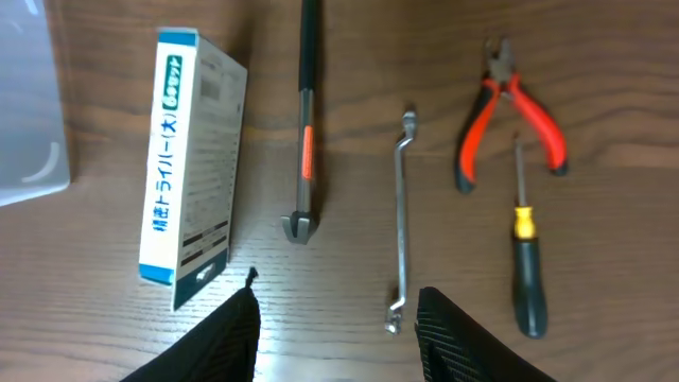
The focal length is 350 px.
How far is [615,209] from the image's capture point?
262mm

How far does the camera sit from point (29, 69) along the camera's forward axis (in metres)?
0.246

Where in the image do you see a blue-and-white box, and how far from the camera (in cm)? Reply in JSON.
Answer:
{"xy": [191, 165], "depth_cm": 18.5}

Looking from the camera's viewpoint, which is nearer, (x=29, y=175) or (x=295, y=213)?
(x=295, y=213)

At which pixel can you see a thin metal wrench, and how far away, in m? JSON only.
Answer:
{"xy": [401, 216], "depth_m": 0.259}

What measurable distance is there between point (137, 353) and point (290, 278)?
13.7 cm

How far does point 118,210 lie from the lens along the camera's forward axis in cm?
25.8

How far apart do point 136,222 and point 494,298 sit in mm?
283

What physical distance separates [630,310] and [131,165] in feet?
1.323

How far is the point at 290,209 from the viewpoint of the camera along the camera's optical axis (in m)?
0.260

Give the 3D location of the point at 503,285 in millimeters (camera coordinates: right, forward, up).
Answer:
(130, 267, -75)

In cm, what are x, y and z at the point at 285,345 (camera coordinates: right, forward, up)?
(-4.0, 27.1, -12.3)

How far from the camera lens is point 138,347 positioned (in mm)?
270

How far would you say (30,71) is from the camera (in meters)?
0.246

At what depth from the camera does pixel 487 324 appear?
27.1 cm

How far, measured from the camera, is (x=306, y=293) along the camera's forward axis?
0.267 meters

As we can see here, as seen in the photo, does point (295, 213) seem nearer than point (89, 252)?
Yes

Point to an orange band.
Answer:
(308, 154)

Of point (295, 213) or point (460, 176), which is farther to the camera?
point (460, 176)

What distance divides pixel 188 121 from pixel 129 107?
109 mm

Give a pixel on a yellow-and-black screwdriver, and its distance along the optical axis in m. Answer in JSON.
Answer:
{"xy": [526, 264], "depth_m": 0.249}
